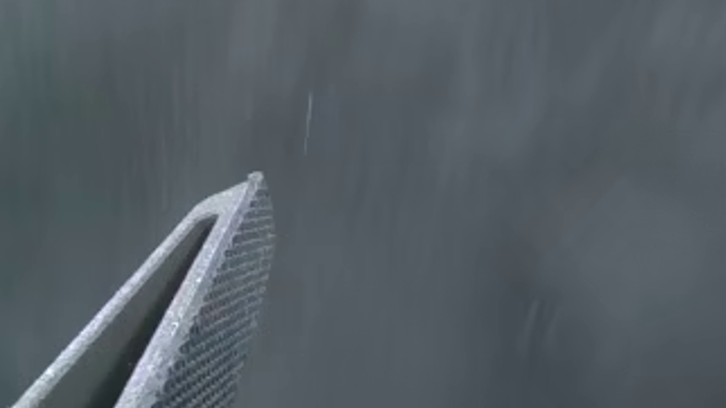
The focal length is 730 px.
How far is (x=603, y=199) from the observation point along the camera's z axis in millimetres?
230

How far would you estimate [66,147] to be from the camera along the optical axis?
0.24m

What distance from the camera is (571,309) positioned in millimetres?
211

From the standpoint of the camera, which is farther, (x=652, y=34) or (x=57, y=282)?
(x=652, y=34)

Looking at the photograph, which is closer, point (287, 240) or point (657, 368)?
point (657, 368)

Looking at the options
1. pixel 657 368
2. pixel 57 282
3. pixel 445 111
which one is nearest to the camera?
pixel 657 368

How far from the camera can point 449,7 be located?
0.895 feet

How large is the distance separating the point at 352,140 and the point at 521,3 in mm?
89

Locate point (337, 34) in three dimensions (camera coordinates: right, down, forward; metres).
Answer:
(-0.008, -0.059, 0.267)

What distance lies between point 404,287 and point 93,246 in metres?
0.09

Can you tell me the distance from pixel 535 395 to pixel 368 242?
0.222ft

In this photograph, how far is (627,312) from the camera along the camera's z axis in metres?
0.21

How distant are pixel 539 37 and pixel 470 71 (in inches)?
1.25

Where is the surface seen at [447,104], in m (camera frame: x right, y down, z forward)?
(0.029, -0.034, 0.251)

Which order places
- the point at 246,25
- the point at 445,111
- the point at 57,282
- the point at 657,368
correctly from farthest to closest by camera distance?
the point at 246,25 > the point at 445,111 > the point at 57,282 > the point at 657,368

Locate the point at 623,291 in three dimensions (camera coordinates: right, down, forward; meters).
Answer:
(0.079, 0.027, 0.214)

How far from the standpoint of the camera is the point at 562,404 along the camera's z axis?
19.7 centimetres

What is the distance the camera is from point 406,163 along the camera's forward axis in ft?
0.79

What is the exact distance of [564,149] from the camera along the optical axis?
0.789 ft

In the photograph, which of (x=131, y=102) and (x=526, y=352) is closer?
(x=526, y=352)

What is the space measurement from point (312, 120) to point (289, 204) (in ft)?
0.11

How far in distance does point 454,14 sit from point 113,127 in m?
0.12

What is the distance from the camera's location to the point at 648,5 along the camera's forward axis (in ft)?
0.90
